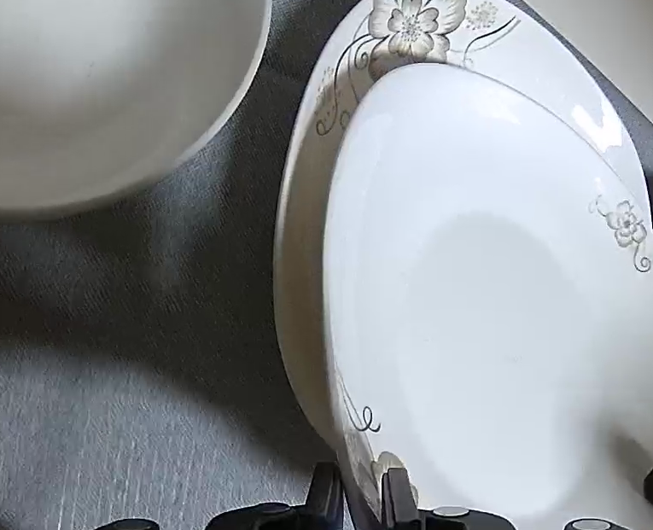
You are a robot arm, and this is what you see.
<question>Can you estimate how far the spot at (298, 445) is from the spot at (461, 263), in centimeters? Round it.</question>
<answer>8 centimeters</answer>
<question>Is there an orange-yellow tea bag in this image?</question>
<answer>no</answer>
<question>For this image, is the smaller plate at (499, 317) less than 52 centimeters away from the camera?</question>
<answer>yes</answer>
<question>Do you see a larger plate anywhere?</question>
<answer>yes</answer>
